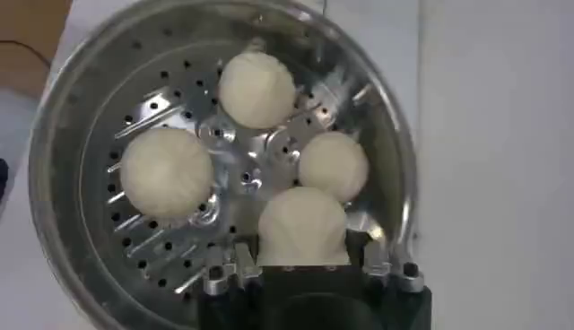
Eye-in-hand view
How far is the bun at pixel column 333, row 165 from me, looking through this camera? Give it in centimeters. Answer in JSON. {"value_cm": 27.8}
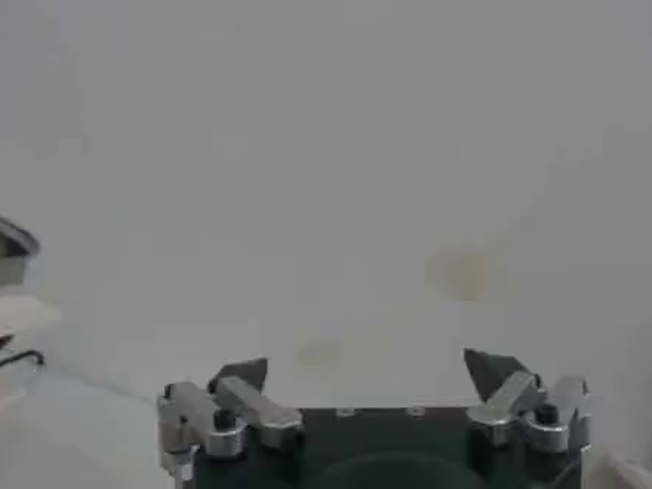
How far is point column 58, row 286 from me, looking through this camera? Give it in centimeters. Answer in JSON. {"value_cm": 68.3}
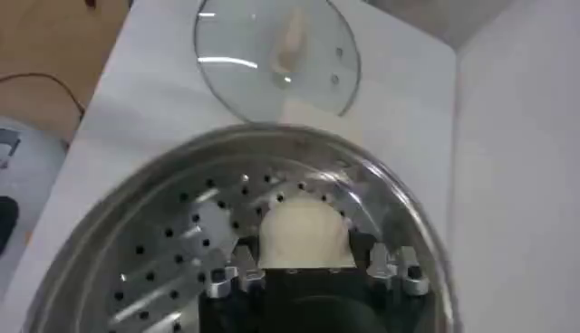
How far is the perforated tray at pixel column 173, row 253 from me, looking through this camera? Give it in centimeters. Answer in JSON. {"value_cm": 24.5}
